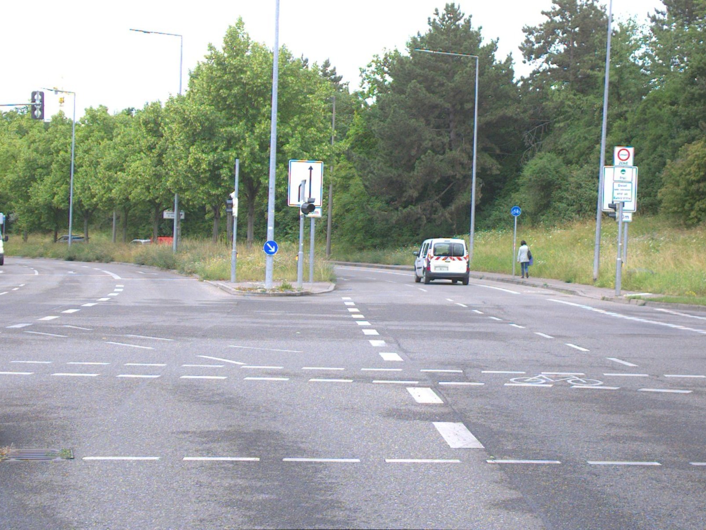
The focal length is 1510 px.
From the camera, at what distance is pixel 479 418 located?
1298 cm

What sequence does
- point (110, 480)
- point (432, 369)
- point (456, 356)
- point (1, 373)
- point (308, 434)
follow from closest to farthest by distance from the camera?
1. point (110, 480)
2. point (308, 434)
3. point (1, 373)
4. point (432, 369)
5. point (456, 356)

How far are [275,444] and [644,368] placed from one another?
8.97 meters

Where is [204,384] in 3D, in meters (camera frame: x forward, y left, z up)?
(15.62, 1.53, -1.23)

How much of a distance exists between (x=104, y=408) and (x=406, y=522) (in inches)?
219

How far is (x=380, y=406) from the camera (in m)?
13.8

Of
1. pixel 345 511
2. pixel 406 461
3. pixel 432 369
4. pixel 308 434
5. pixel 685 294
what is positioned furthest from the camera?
pixel 685 294

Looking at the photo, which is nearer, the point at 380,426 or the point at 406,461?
the point at 406,461

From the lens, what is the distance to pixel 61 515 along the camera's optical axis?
8343 millimetres

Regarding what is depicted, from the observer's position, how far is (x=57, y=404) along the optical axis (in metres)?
13.4

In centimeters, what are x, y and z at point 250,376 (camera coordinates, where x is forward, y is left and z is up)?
(1680, 114, -123)

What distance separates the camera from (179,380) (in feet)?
52.9

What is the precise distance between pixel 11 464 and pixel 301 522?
2816mm

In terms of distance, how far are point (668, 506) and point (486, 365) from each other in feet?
32.7

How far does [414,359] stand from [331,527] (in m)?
11.9

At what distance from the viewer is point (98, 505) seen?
8599 mm

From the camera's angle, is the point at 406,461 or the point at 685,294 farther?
the point at 685,294

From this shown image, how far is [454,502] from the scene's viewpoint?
8798 millimetres

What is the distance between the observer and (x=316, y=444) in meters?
11.1

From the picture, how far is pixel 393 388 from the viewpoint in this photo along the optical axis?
15500 millimetres

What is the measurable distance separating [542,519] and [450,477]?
5.06 ft

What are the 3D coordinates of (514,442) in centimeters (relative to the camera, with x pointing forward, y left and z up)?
(1144, -122, -133)

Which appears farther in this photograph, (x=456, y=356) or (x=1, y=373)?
(x=456, y=356)
